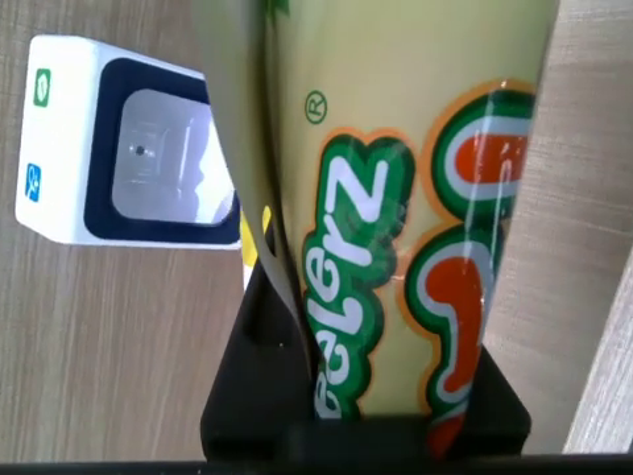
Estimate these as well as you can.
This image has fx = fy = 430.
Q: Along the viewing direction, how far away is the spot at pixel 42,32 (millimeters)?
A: 208
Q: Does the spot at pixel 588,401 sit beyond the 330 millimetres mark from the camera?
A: nope
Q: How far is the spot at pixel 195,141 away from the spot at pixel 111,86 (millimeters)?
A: 51
